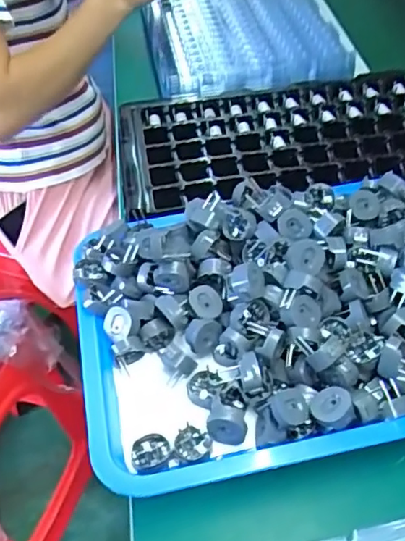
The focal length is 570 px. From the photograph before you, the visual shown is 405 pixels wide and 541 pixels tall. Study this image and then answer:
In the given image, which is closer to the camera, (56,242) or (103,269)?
(103,269)

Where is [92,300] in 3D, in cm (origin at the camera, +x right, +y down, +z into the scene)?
(-8.8, 2.5, 45.7)

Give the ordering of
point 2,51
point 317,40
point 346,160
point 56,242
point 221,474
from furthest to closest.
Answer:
point 56,242
point 317,40
point 2,51
point 346,160
point 221,474

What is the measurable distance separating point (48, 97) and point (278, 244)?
0.410 meters

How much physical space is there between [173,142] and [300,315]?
0.937ft

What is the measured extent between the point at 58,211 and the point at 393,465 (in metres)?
0.610

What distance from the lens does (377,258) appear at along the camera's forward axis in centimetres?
43.3

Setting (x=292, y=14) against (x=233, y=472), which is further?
(x=292, y=14)

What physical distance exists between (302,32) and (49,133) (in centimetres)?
36.2

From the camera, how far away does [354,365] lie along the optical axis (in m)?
0.394

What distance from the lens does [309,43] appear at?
2.347 feet

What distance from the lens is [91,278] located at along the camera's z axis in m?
0.470

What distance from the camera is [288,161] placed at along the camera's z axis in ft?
1.955

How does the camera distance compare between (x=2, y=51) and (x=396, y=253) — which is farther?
(x=2, y=51)

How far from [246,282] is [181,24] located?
481 mm

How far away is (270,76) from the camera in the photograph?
2.217 ft

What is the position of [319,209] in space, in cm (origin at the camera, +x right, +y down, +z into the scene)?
(9.7, -5.0, 47.5)

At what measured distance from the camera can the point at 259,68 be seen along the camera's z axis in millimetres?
688

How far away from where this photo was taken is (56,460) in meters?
1.215

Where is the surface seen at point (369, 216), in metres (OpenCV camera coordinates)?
(0.137, -0.044, 0.470)

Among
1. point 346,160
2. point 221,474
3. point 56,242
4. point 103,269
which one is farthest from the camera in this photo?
point 56,242

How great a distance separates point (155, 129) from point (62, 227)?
0.259 meters

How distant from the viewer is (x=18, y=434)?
1225 millimetres
